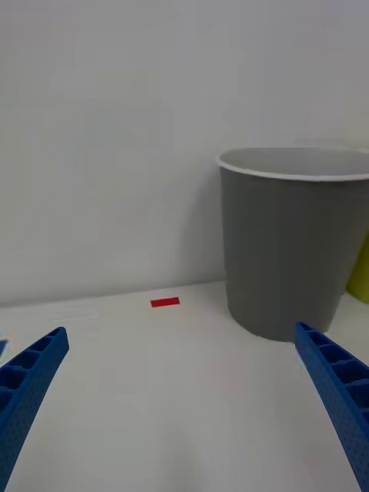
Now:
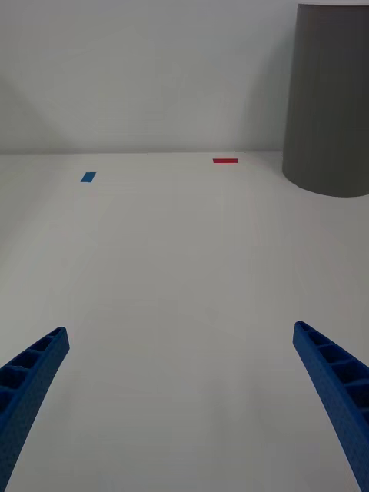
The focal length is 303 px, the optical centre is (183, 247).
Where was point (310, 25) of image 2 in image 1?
[234, 187]
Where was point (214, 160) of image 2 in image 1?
[152, 302]
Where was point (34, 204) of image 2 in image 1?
out of view
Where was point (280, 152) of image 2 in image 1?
[221, 282]
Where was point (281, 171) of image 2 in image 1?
[227, 309]
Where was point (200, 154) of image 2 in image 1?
[136, 296]
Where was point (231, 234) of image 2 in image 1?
[185, 431]
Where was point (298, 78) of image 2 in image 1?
[230, 229]
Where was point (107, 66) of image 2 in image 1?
[17, 219]
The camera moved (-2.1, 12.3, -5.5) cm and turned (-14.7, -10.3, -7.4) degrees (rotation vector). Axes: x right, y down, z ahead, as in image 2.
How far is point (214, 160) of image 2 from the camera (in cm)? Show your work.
Same point in image 1: (152, 302)
Lens distortion: small
With the camera's turn undone = (152, 302) rotated by (14.7, 10.3, 7.4) degrees = (205, 223)
Parallax in y = 223 - 160 = 63 px
Pixels from centre = 223 - 247 = -24 px
Depth = (focal length * move down - pixels from centre * move ahead) / parallax = (303 * 12.3 - (-24) * (-5.5)) / 63 = (3726.9 - 132) / 63 = 3594.9 / 63 = 57.1 cm
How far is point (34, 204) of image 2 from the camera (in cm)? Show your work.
Same point in image 1: out of view, so can't triangulate
Estimated depth ~ 46.3 cm
